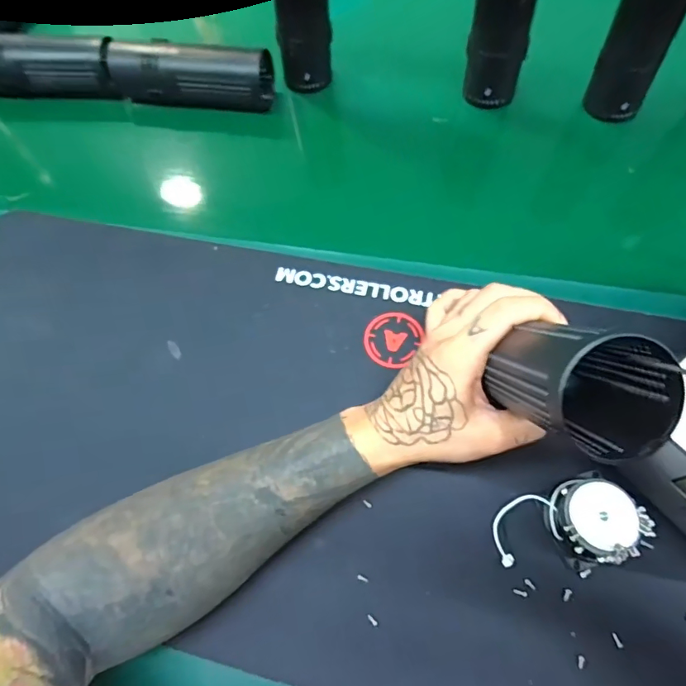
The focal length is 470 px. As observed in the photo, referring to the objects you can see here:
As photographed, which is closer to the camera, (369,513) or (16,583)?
(16,583)

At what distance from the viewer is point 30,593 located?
0.776 ft

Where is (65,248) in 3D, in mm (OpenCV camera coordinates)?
(-249, -85, 424)

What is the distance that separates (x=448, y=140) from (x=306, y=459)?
42.4cm

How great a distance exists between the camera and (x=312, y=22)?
0.490 meters

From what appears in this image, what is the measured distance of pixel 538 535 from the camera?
31.1cm

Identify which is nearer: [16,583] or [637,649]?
[16,583]

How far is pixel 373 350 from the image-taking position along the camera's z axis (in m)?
0.377

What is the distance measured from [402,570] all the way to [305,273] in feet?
0.801

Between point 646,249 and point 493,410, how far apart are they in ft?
1.233

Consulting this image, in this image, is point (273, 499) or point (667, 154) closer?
point (273, 499)

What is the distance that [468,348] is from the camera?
270 millimetres

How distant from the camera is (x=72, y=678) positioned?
0.740 ft

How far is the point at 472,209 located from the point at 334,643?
470 mm

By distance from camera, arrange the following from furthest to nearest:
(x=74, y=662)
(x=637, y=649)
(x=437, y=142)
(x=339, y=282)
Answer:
(x=437, y=142), (x=339, y=282), (x=637, y=649), (x=74, y=662)

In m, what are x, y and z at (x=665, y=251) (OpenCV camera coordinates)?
(0.354, -0.100, 0.519)

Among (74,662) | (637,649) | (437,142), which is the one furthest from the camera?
(437,142)

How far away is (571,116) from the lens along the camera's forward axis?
510 mm

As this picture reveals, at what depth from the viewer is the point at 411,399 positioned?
0.946ft

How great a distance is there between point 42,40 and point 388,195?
1.423ft

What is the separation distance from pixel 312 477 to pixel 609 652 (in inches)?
8.13

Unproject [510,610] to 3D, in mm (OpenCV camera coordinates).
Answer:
(104, 167, 295)

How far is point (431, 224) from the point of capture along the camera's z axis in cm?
57.7
